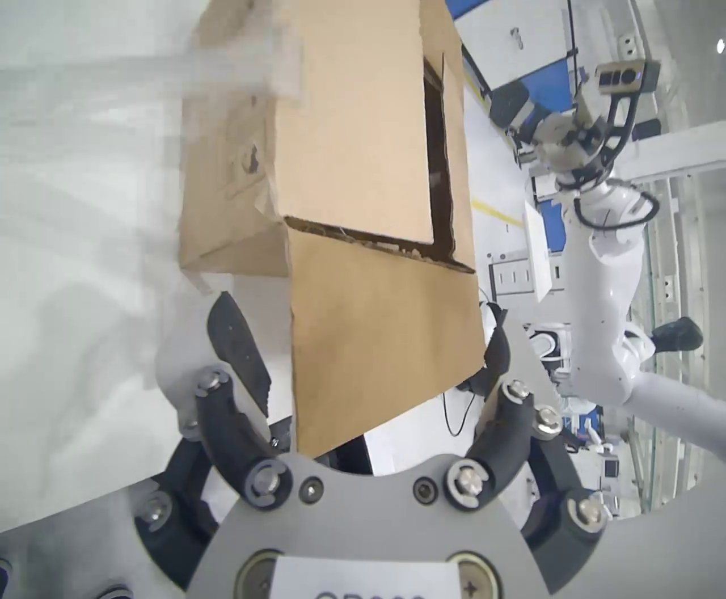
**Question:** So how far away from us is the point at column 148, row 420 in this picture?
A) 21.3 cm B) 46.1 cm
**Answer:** A

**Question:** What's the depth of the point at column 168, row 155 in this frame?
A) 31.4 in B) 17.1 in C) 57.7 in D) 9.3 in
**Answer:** D

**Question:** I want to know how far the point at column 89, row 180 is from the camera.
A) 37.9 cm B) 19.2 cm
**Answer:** B

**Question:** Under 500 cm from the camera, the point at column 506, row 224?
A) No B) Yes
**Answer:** B

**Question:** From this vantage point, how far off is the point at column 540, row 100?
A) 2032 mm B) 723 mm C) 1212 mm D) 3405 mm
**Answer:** D

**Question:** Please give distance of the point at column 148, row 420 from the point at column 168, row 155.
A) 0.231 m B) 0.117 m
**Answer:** A

